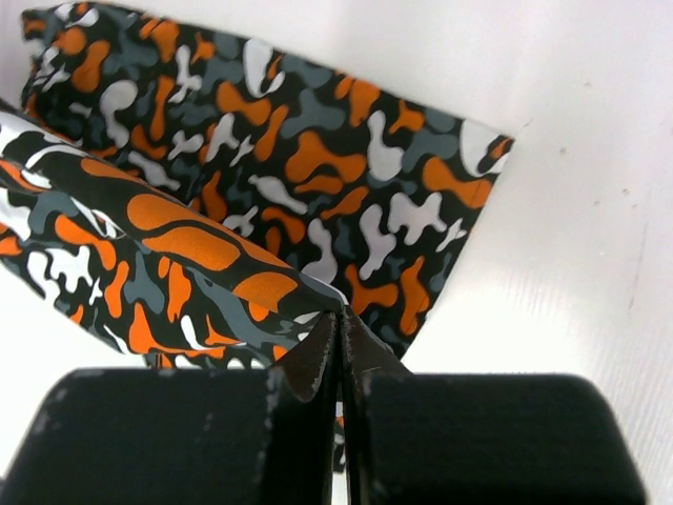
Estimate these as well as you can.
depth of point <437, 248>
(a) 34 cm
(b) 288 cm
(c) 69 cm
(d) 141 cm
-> (a) 34 cm
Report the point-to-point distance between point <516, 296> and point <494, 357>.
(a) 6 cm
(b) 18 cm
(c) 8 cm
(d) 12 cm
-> (a) 6 cm
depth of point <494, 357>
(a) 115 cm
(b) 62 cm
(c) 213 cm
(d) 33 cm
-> (d) 33 cm
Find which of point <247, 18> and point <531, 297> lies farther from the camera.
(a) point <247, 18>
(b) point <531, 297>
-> (a) point <247, 18>
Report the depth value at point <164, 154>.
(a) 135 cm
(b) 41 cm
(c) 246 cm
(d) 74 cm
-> (b) 41 cm
